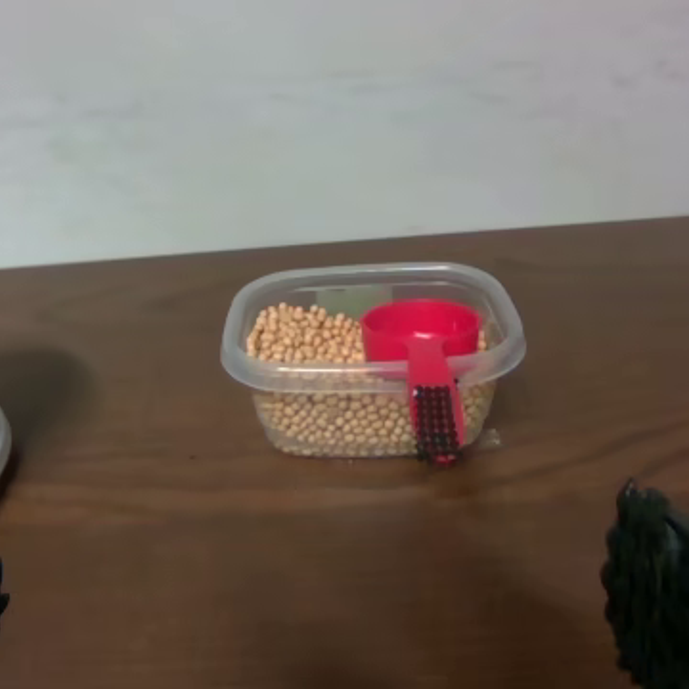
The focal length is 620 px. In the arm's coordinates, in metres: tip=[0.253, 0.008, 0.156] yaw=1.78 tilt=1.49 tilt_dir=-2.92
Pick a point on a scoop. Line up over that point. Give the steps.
Scoop: pixel (437, 337)
Going straight down, the gripper lands: below the image
Error right in the image ~ 0.067 m
Error up in the image ~ 0.213 m
Image right, in the arm's axes = (cos(yaw), sin(yaw)) = (cos(1.78), sin(1.78)) = (-0.208, 0.978)
Image up, in the arm's axes = (-sin(yaw), cos(yaw)) = (-0.978, -0.208)
Move = error right * image right + error up * image up = 0.067 * (-0.208, 0.978) + 0.213 * (-0.978, -0.208) = (-0.222, 0.021) m
Goal = tip + move = (0.253, 0.008) + (-0.222, 0.021) = (0.031, 0.029) m
Length of the move = sqrt((-0.222)**2 + 0.021**2) = 0.223 m
Lined up already (within 0.02 m)? 0.223 >= 0.02, so no
